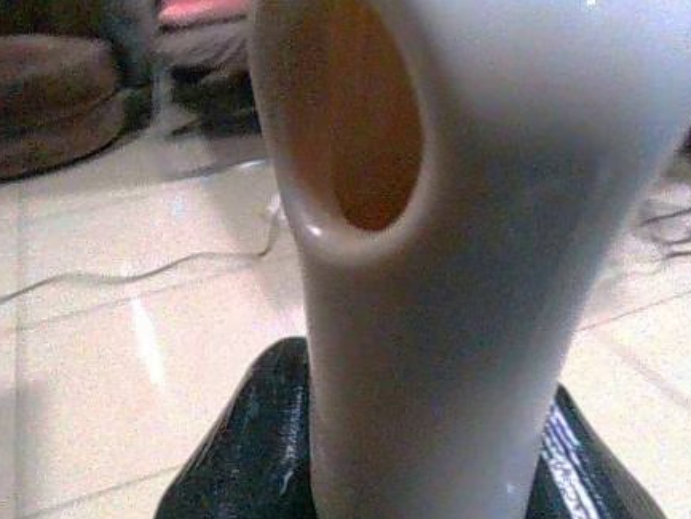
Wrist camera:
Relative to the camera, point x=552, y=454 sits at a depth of 6 centimetres.
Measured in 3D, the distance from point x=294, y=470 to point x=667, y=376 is 113 centimetres.
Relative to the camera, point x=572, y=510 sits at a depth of 6 centimetres.
